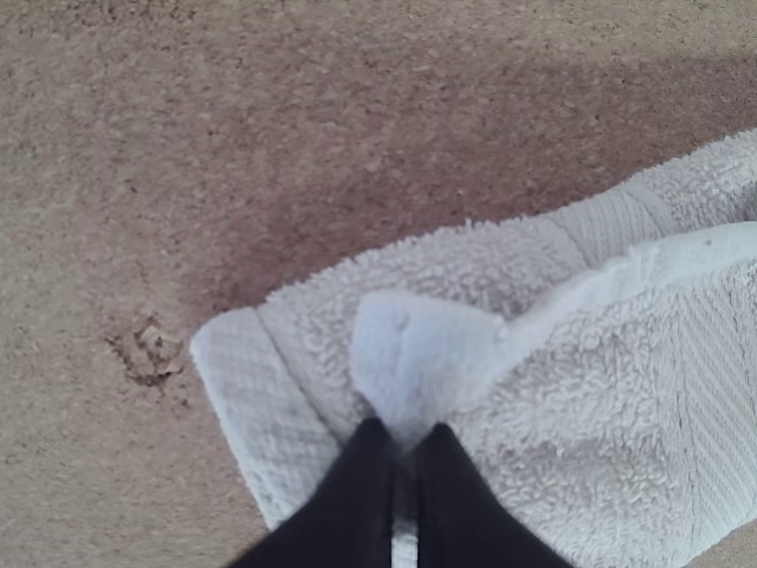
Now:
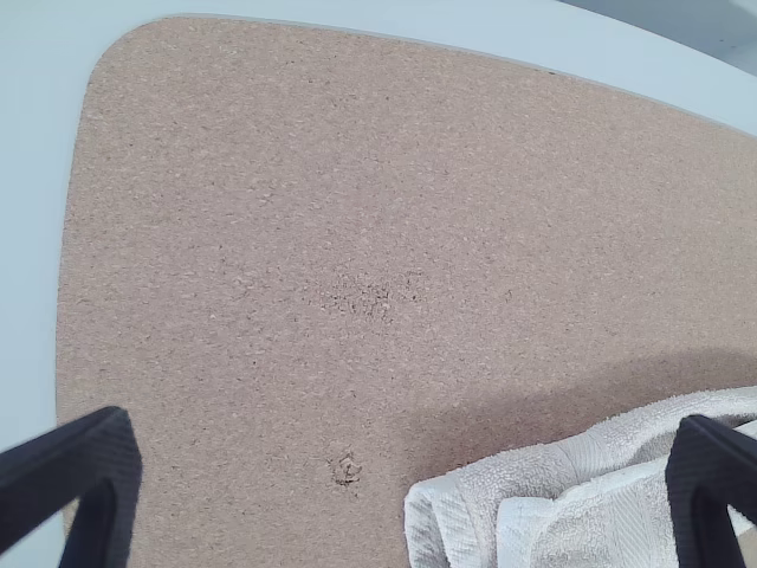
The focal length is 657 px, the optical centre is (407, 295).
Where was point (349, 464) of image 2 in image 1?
[158, 338]
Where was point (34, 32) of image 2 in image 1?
out of view
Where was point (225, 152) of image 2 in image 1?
out of view
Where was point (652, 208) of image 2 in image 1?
out of view
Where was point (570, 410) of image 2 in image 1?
[645, 155]
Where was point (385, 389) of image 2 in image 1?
[197, 162]
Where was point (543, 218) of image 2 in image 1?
out of view
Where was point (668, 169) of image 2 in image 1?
out of view
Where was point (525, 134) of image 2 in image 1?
out of view
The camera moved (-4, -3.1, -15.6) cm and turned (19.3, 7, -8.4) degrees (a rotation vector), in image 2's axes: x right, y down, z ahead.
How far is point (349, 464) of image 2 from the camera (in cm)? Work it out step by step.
In image 1: (158, 338)
Lens distortion: too large to triangulate
Estimated depth ≈ 25.6 cm
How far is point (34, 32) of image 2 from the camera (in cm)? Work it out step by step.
In image 1: out of view, so can't triangulate
Estimated depth ≈ 22.0 cm
